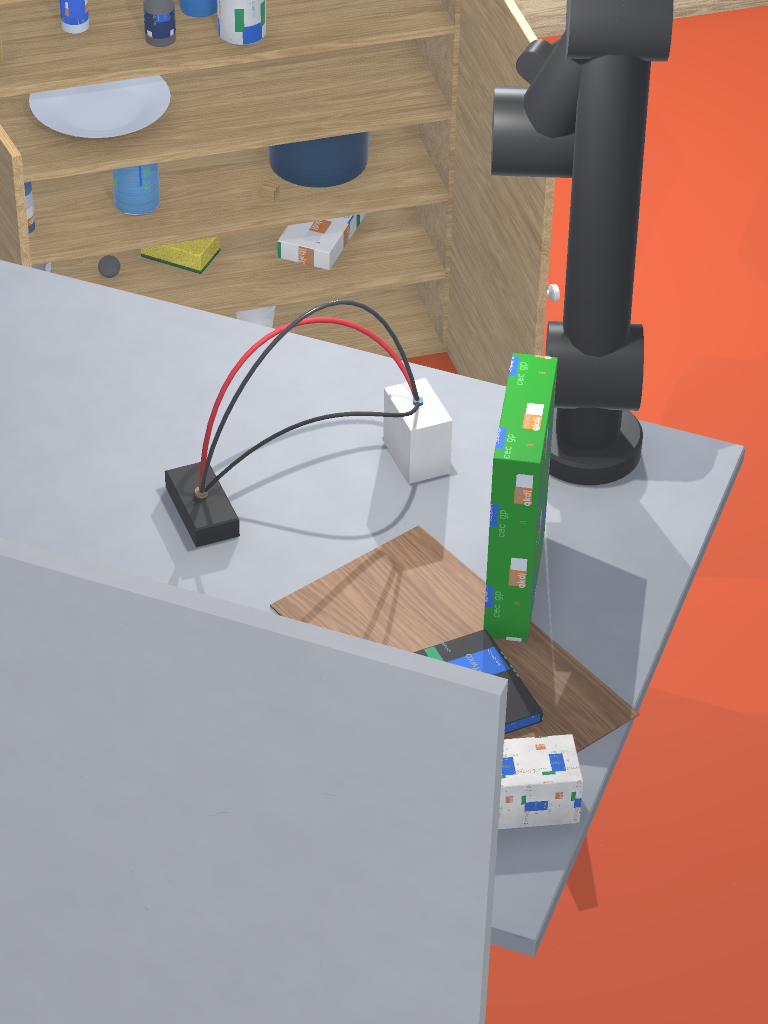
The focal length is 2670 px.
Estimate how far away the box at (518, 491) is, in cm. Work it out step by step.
Actual span: about 33.1 cm
Edges: (507, 639), (529, 355)
Span in pixels = sqrt((529 - 507)^2 + (639 - 355)^2) = 285 px
Distance from the camera = focal length * actual span / span in pixels = 2670 * 33.1 / 285 = 310.1 cm
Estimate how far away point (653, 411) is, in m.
4.479
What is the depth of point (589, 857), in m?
3.761
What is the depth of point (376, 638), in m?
3.096
